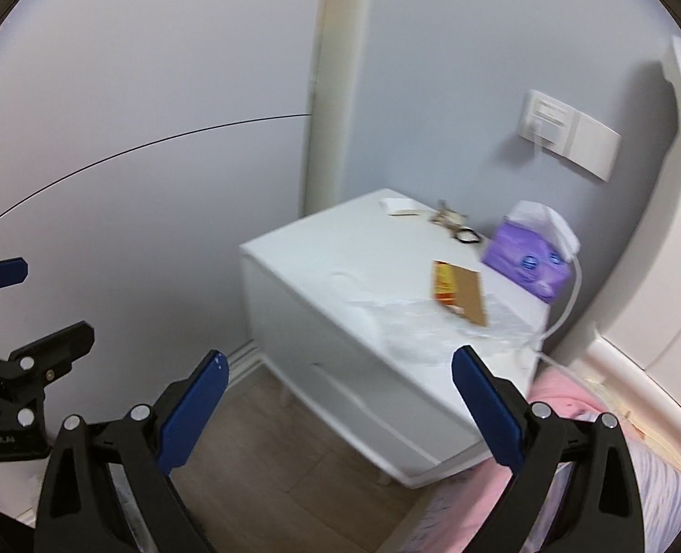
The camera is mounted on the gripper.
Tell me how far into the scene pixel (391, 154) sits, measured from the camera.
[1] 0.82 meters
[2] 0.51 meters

[2]

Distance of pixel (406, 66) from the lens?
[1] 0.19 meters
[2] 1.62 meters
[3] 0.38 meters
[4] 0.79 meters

[3]

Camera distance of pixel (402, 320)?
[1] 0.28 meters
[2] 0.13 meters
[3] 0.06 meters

[1]

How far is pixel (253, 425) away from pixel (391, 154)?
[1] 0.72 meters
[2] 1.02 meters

[1]

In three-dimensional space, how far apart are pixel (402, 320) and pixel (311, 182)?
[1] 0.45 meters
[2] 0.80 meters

[1]

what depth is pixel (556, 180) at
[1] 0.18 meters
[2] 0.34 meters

[2]

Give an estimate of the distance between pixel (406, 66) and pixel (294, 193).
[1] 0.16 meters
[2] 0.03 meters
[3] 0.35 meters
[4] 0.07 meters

[3]

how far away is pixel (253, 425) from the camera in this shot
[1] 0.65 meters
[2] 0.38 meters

[1]

